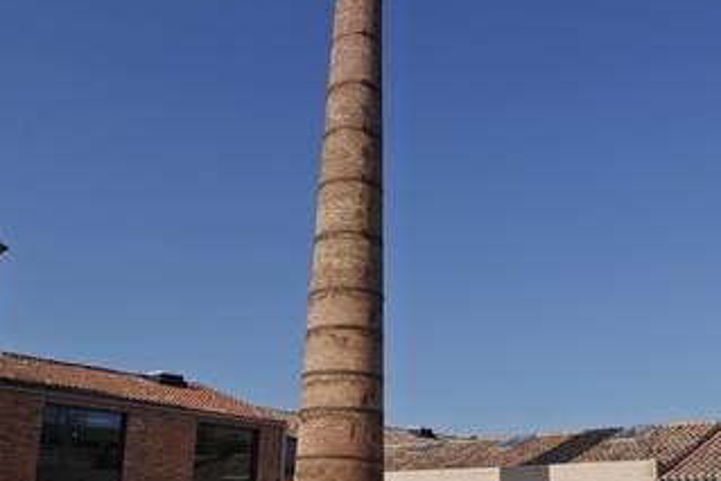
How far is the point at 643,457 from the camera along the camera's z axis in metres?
22.3

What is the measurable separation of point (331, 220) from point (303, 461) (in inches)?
217

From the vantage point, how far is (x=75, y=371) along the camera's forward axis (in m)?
28.5

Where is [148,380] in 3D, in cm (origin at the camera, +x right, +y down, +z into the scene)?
(-802, 540, 3081)

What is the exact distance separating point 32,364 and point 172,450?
551 cm

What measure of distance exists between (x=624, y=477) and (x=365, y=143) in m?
11.5

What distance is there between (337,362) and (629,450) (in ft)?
36.3

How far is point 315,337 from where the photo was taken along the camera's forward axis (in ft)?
59.3

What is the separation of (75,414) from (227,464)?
593 centimetres

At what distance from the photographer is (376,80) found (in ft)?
67.0

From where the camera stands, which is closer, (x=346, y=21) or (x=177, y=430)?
(x=346, y=21)

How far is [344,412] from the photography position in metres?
17.2

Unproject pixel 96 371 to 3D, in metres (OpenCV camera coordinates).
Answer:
(-9.56, 4.85, 29.61)

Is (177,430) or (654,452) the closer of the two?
(654,452)

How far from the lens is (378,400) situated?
17.8 m

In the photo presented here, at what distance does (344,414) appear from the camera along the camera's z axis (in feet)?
56.4

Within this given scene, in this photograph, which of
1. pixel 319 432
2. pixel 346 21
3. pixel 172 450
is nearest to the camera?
pixel 319 432

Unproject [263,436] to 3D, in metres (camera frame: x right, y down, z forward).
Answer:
(-3.62, 7.41, 29.94)

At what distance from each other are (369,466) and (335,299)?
3750 mm

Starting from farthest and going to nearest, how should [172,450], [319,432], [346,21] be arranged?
[172,450] → [346,21] → [319,432]

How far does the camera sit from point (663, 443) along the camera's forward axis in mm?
23483

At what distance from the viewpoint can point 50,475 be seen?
945 inches
